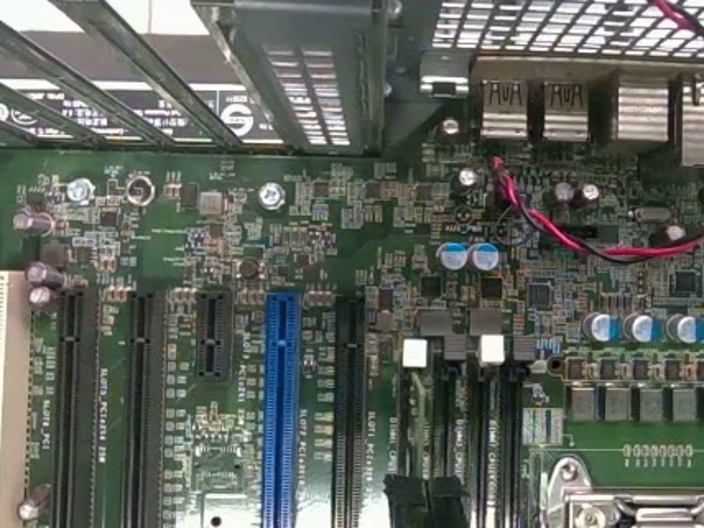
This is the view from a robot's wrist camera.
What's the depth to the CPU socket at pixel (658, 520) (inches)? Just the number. 7.4
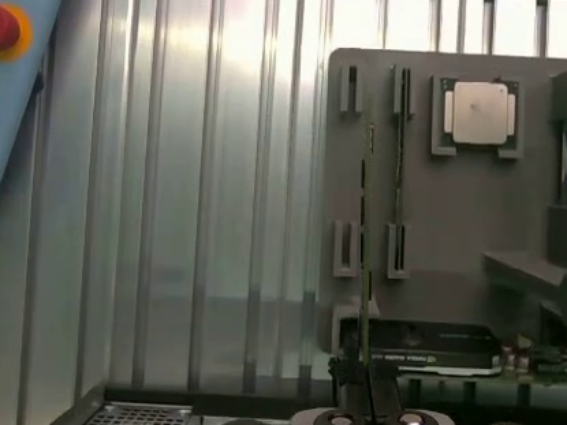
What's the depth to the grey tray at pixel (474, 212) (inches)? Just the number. 14.7
